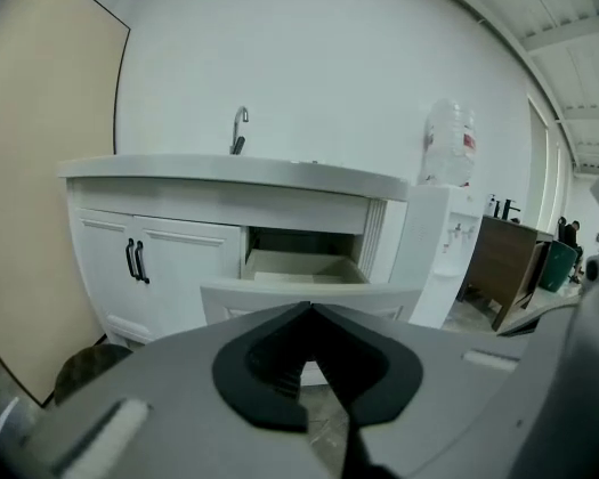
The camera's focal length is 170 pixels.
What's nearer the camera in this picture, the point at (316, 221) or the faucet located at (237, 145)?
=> The nearer one is the point at (316, 221).
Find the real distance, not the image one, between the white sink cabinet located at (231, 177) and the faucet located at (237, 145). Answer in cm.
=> It's about 41.7cm.
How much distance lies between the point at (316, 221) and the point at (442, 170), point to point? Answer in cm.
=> 77.5cm
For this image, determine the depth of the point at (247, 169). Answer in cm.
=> Roughly 29.2cm.
